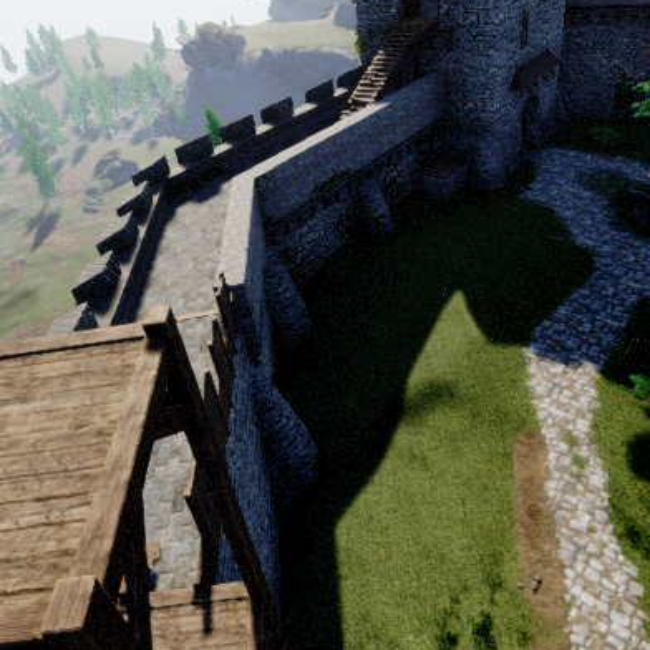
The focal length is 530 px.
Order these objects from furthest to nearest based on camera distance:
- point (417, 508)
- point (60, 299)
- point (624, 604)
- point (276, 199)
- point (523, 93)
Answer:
point (60, 299)
point (523, 93)
point (276, 199)
point (417, 508)
point (624, 604)

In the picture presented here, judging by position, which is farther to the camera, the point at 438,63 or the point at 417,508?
the point at 438,63

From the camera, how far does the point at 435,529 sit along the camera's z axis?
1839 cm

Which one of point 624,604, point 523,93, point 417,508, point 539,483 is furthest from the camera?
point 523,93

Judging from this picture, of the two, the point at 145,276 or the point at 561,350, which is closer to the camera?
the point at 145,276

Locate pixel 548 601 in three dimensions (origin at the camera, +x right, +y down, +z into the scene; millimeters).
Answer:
(5796, 7108, 15431)

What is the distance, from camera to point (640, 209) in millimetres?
27475

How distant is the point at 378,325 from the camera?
25697 mm

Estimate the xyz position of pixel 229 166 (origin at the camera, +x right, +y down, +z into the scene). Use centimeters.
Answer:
(-493, -821, 2619)

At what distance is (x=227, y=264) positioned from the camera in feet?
56.6

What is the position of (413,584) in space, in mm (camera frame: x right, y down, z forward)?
(2598, 7665, 17357)

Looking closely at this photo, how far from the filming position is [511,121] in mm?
33263

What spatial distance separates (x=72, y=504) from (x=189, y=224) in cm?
1901

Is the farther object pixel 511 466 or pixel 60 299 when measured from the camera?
pixel 60 299

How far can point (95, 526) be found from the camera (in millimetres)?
4136

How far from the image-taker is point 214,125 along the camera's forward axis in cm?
4104

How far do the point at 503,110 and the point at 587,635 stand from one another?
27361 mm

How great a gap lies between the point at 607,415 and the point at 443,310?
8.04 meters

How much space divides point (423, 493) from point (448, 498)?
0.91m

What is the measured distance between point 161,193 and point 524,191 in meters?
21.7

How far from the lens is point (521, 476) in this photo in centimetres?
1860

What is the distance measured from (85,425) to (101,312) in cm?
1193

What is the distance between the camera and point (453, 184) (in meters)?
32.7
